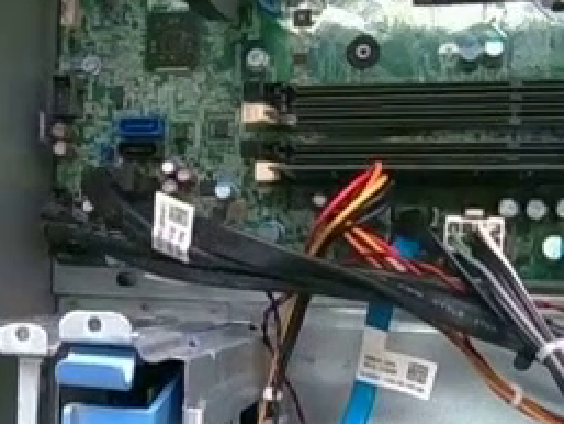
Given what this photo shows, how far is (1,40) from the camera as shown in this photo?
29.9cm

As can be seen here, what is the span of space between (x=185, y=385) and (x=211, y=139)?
0.497 feet

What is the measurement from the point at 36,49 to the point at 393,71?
13.3 centimetres

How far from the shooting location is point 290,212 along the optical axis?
32.6 cm

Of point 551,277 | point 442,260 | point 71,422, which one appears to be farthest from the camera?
point 551,277

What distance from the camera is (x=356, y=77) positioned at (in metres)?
0.328

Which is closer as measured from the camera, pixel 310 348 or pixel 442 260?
pixel 442 260

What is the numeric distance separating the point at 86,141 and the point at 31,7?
0.054m

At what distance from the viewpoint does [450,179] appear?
0.307m

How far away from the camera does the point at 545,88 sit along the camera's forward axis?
1.017 feet

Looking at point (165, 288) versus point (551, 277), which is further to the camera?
point (165, 288)

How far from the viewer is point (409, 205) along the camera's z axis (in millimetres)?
313

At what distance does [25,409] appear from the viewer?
0.194 meters

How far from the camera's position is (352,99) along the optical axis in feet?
1.053

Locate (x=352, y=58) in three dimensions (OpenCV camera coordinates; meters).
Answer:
(0.024, -0.055, 0.327)

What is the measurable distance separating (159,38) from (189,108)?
0.030 metres

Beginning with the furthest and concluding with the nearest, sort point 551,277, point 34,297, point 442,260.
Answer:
1. point 34,297
2. point 551,277
3. point 442,260

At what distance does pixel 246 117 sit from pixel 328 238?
0.228 feet

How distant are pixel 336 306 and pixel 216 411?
5.09 inches

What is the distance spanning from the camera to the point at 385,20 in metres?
0.327

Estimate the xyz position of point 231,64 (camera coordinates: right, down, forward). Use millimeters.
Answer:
(-20, -55, 336)

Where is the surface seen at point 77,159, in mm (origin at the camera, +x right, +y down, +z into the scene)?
(-81, -21, 342)
